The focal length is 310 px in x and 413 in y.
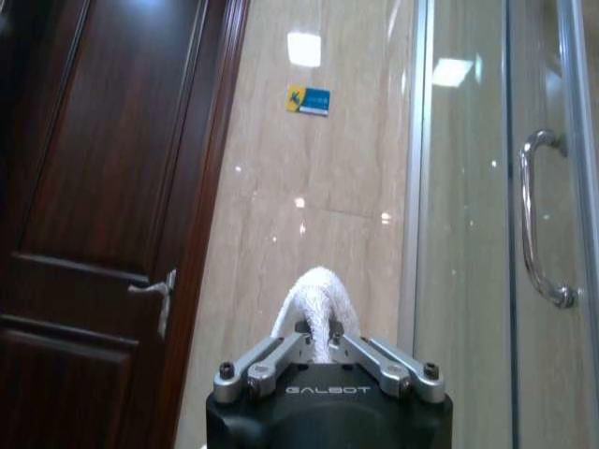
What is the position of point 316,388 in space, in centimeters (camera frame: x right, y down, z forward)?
(0.6, 5.1, 13.1)

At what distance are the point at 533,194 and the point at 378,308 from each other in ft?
1.46

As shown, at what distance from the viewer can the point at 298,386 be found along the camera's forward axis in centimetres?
13.3

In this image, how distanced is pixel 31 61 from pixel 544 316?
1.46 m

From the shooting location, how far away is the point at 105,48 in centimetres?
103.8

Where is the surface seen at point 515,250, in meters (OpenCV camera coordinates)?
(0.274, 0.019, 0.387)

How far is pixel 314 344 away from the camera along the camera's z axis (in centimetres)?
18.1

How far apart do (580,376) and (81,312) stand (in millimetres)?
1077

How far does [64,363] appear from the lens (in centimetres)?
84.1

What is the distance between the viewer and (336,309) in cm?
21.0

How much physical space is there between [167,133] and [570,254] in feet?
3.29

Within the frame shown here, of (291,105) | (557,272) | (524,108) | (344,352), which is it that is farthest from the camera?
(291,105)

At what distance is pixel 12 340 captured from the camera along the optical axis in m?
0.85

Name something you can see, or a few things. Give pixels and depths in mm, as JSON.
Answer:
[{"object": "towel", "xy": [318, 296], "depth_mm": 208}]

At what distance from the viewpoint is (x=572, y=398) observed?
307 mm

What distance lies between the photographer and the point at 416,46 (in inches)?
35.00

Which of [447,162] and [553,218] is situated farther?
[447,162]
